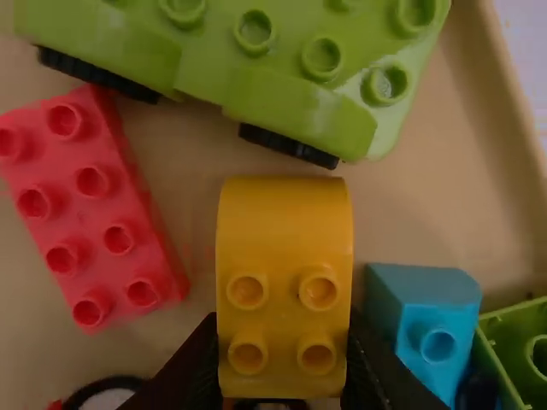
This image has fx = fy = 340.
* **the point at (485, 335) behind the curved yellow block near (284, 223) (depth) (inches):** 0.8
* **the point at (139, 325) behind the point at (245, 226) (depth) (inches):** 1.2
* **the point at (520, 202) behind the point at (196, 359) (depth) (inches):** 1.4
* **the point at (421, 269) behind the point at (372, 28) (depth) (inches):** 1.3
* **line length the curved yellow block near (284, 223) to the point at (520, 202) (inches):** 3.0
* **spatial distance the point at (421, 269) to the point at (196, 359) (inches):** 2.8
